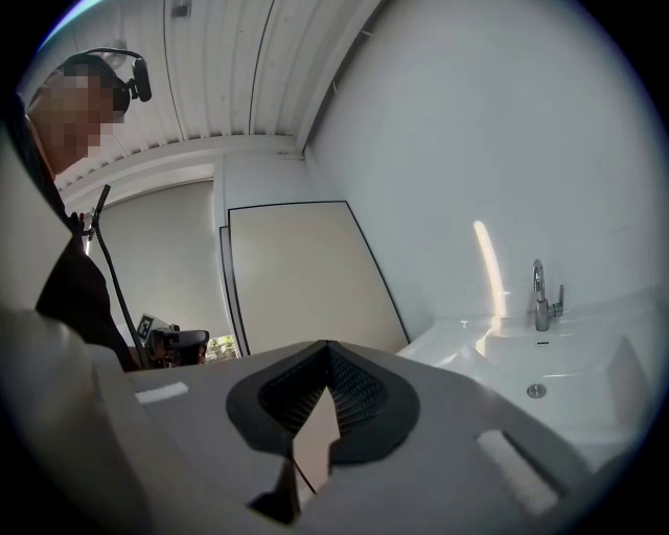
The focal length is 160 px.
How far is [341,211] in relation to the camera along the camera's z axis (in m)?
1.218

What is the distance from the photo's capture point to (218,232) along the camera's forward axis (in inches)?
47.32

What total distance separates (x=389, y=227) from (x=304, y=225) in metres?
0.559

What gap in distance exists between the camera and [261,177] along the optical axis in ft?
4.812

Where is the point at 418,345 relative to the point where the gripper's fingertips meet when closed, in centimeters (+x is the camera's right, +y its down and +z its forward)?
(40.9, 32.0, 52.4)

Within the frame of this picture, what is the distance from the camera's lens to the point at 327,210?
1.172 metres

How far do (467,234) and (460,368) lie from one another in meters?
0.539

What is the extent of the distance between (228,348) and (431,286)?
5.628 feet

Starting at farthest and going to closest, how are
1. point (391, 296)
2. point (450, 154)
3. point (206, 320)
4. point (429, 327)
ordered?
point (206, 320), point (391, 296), point (429, 327), point (450, 154)

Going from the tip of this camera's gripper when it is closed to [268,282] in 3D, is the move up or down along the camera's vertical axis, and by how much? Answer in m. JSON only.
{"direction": "down", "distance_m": 0.045}

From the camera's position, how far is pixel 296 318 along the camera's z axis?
0.798 metres

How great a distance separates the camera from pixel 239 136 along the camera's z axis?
4.383 feet

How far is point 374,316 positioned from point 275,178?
1.629 m

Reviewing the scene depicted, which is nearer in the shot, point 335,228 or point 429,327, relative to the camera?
point 429,327

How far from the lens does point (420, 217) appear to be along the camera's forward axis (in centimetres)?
76.0

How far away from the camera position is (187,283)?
3.775ft

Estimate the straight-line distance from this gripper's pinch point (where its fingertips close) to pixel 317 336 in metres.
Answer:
0.766

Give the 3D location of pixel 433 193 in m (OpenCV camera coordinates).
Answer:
(0.502, -0.350, 0.664)

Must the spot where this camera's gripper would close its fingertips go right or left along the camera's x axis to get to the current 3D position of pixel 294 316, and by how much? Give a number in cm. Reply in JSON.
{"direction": "left", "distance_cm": 18.9}

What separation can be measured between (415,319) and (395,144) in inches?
41.93

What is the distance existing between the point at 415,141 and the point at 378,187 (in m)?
0.365

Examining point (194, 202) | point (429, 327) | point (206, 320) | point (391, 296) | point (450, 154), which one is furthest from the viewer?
point (194, 202)

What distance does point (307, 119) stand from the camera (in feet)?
4.135

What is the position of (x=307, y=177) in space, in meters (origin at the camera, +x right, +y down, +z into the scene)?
(-0.272, -1.013, 1.685)

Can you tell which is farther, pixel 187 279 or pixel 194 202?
pixel 194 202

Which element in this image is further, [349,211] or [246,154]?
[246,154]

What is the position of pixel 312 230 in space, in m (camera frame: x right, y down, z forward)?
(-0.131, -0.231, 1.050)
